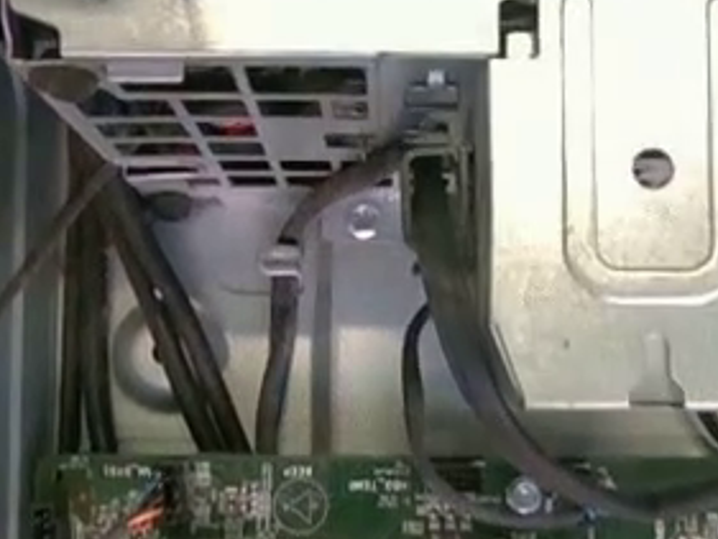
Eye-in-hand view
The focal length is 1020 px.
How far back from the lens is the surface at (95, 6)? Report lengths in m. A rough figure will do.
0.16 m

Calculate the distance from the surface at (609, 44) to the surface at (323, 220). Report lengths in m. A rough figure will do.
0.10 m

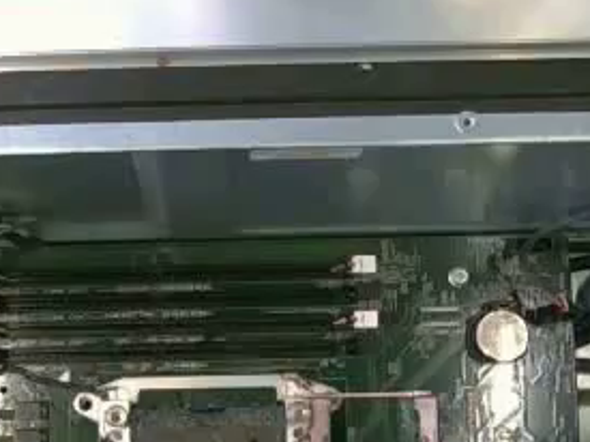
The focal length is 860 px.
How far back from the lens is the surface at (110, 134)? Report lengths in m. A rough figure will do.
0.19 m

Calculate the distance from the surface at (350, 400) to the surface at (213, 43). Report lengths in m. A rough figure will do.
0.16 m

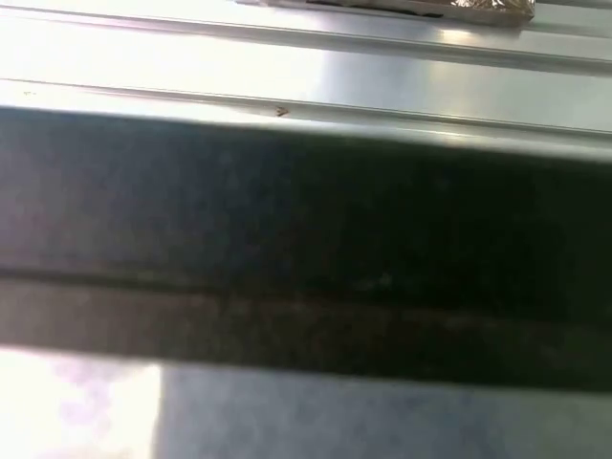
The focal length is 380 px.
How far back from the lens is the surface at (344, 97)? Report lengths in m. A rough figure will do.
0.20 m

Calculate the distance from the surface at (309, 33) to the surface at (344, 97). Report lengths in m. A rough figure will do.
0.04 m

